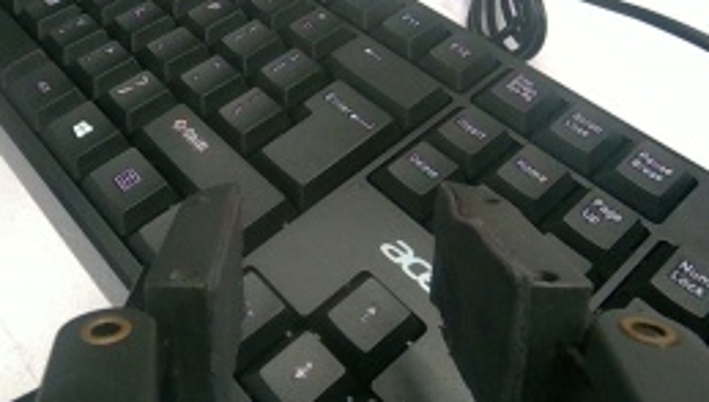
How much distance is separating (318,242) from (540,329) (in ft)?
0.248

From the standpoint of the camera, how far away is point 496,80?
17.3 cm

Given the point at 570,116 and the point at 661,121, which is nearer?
the point at 570,116

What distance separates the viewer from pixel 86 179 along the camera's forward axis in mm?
149

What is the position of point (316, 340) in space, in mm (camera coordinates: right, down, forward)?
(-8, 29, 125)

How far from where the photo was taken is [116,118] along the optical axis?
163mm

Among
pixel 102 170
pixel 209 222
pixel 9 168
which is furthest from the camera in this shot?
pixel 9 168

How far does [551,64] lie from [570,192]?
7.7 cm

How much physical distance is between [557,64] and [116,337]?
0.619ft

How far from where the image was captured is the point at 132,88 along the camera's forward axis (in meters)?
0.165

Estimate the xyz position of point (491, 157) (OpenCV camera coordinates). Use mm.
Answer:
(35, -11, 158)

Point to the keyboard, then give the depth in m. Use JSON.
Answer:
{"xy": [255, 64], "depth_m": 0.175}

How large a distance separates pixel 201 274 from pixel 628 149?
0.418 feet

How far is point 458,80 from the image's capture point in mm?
172

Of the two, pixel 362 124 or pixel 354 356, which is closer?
pixel 354 356

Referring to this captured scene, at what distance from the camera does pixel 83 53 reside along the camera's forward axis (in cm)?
17.5

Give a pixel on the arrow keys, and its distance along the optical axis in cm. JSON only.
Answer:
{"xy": [338, 365], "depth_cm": 12.2}

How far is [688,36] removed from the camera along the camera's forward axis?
0.488 ft

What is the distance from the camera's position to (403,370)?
0.126m
